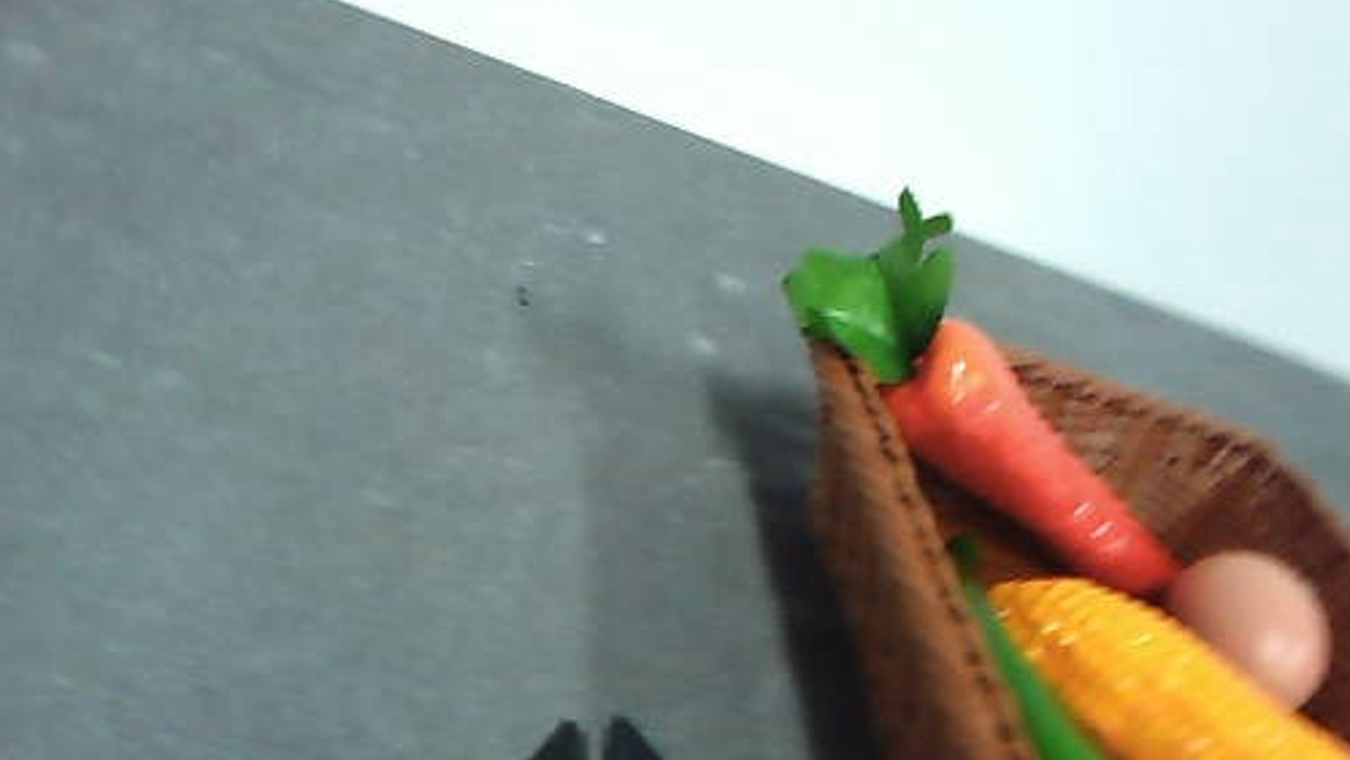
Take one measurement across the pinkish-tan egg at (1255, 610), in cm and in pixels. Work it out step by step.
Actual size ≈ 4.9 cm
Edges: (1196, 563), (1327, 667)
Size in the image = √((1327 - 1196)² + (667 - 563)²) = 167 px
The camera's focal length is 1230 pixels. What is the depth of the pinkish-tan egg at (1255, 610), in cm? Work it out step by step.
Depth = focal length × actual size / size in the image = 1230 × 4.9 / 167 = 36.1 cm
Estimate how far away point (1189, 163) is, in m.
0.75
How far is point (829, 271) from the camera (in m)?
0.39
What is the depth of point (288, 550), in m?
0.32
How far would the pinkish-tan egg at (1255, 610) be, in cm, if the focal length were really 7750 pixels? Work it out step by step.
Depth = focal length × actual size / size in the image = 7750 × 4.9 / 167 = 227.4 cm
